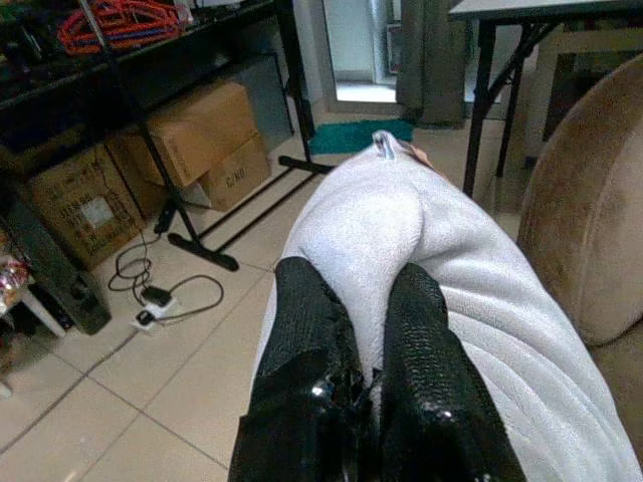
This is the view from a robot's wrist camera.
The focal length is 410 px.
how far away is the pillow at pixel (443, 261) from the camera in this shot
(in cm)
Roughly 10.6 centimeters from the viewpoint.
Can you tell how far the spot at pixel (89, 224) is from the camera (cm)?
Depth: 137.8 centimeters.
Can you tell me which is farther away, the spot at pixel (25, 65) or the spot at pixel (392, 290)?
That's the spot at pixel (25, 65).
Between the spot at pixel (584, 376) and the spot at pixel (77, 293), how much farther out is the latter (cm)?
105.3 centimeters more distance.
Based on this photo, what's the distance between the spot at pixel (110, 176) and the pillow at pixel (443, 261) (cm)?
About 151.8 centimeters.
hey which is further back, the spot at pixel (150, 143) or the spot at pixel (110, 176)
The spot at pixel (110, 176) is further.
